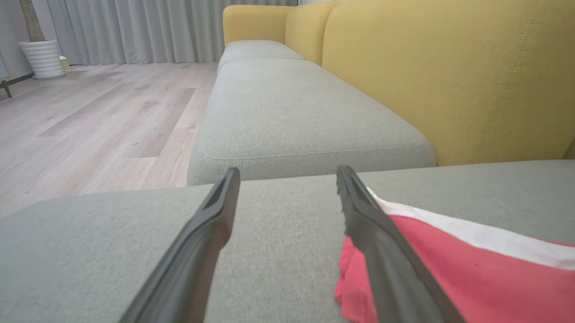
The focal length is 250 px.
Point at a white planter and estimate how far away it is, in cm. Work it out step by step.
Pixel: (43, 58)
Edges: (29, 62), (58, 55)
Apparent size = √((58 - 29)² + (62 - 55)²) = 30 px
True size ≈ 27.6 cm
Distance from the camera = focal length × true size / apparent size = 250 × 27.6 / 30 = 230.0 cm
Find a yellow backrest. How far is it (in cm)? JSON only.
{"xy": [467, 72], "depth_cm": 51.8}
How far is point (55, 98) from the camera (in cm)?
185.7
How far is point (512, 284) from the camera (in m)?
0.162
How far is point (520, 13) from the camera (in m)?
0.429
